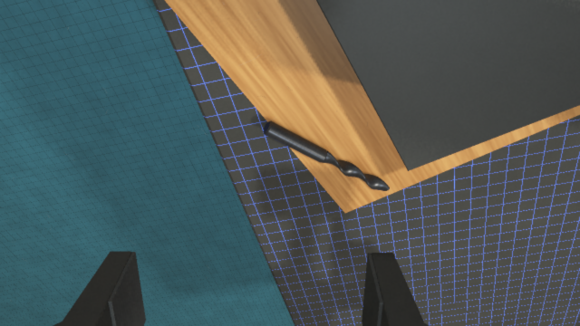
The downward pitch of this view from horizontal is 47°.
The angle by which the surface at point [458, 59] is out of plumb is 90°.
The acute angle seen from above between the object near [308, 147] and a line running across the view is 35°.
